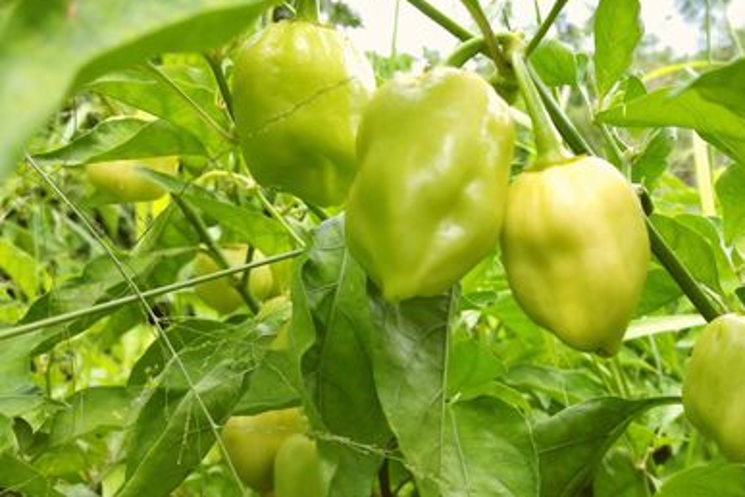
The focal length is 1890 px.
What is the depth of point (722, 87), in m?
0.402
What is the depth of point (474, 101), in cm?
42.1
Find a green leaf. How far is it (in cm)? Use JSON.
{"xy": [339, 361], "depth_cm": 48.1}
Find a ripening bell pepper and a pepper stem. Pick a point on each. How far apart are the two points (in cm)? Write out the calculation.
Ripening bell pepper: at (430, 182), depth ≈ 41.2 cm
Pepper stem: at (538, 112), depth ≈ 44.8 cm
Gap in the image plane ≈ 3.0 cm
Depth gap = 44.8 − 41.2 = 3.6 cm
Distance = √(gap in the image plane² + depth gap²) = √(3.0² + 3.6²) = 4.7 cm
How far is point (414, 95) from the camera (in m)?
0.420
